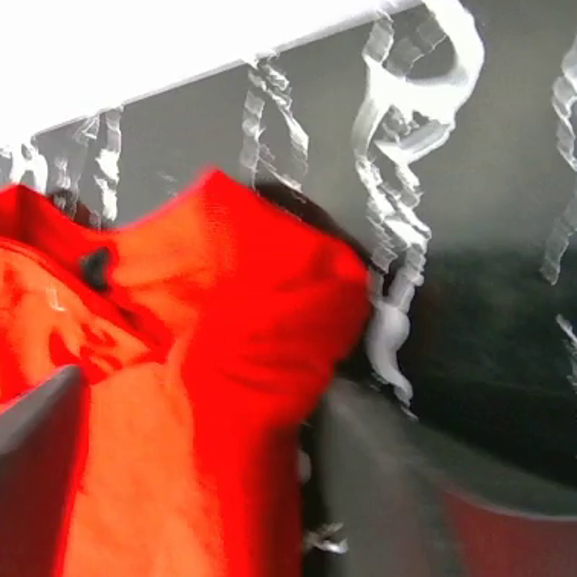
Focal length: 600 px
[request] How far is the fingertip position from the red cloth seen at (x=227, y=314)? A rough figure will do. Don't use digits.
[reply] one inch
